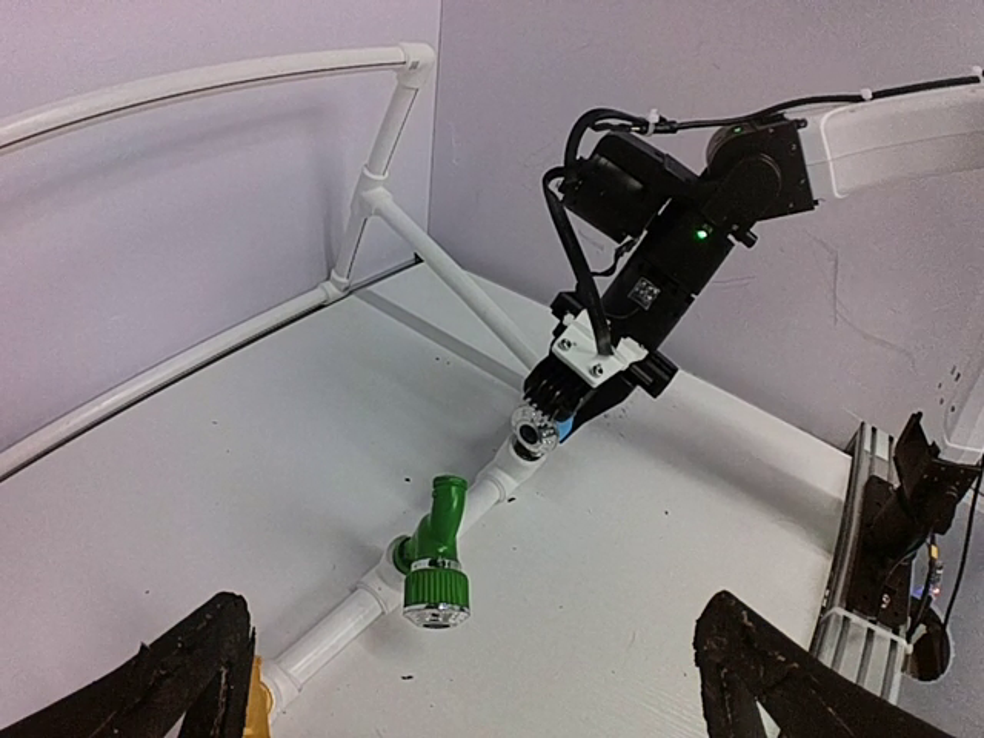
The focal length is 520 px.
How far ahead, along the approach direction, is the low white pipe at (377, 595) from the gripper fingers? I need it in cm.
17.9
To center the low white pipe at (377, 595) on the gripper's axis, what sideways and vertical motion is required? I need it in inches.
left by 2.9 and down by 8.6
